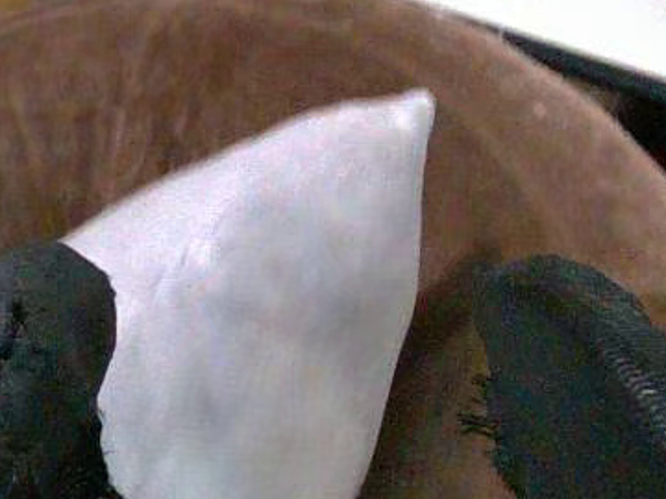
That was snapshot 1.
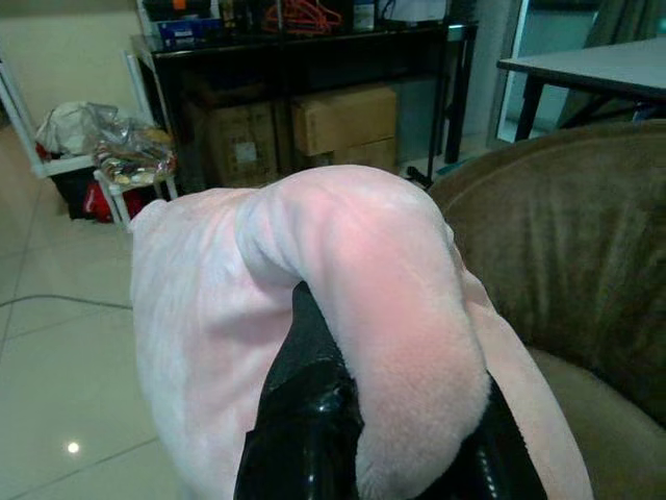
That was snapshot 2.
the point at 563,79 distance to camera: 81.8 centimeters
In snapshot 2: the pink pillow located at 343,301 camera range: 6.4 centimeters
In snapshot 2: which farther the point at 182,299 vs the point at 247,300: The point at 182,299
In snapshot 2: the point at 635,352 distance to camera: 56.5 centimeters
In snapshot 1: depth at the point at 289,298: 23.4 centimeters
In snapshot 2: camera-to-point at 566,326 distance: 63.0 centimeters
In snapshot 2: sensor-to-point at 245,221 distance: 11.5 centimeters
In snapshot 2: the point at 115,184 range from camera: 159.1 centimeters
